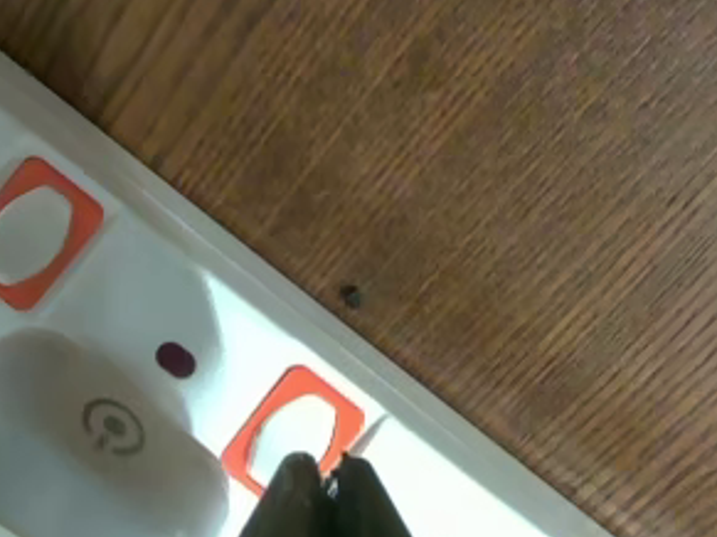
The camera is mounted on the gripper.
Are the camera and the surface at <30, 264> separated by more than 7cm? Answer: yes
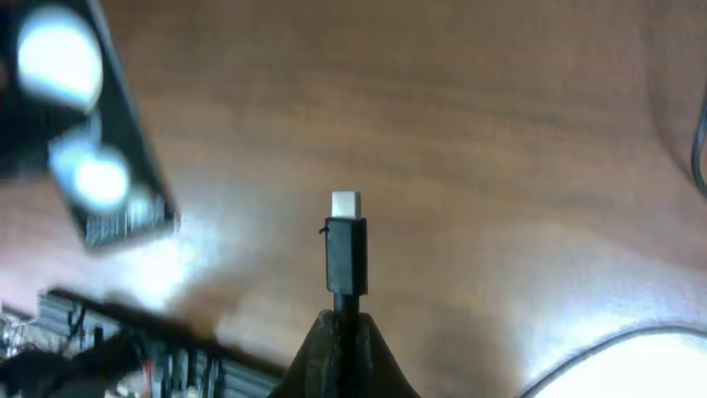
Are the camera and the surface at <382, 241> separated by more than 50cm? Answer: no
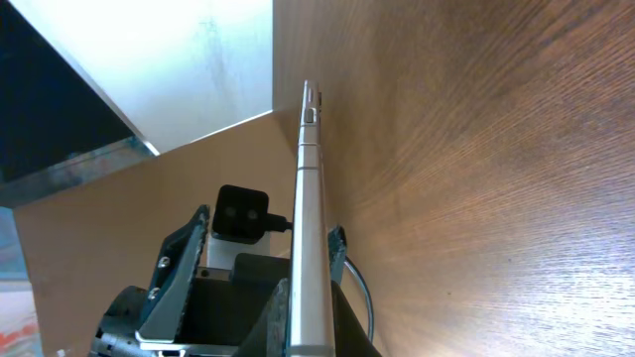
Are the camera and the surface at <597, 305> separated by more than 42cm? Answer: no
